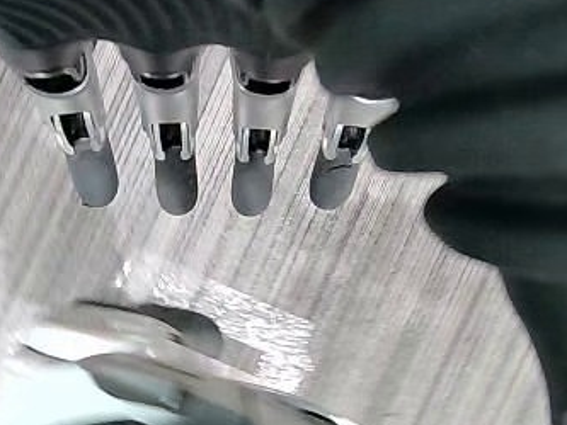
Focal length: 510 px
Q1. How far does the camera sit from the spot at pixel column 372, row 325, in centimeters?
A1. It's roughly 59.0 cm from the lens.

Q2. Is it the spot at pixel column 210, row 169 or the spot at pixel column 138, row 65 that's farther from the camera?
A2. The spot at pixel column 210, row 169 sits farther back.

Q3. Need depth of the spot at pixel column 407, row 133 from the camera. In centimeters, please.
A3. About 6.6 cm from the camera.

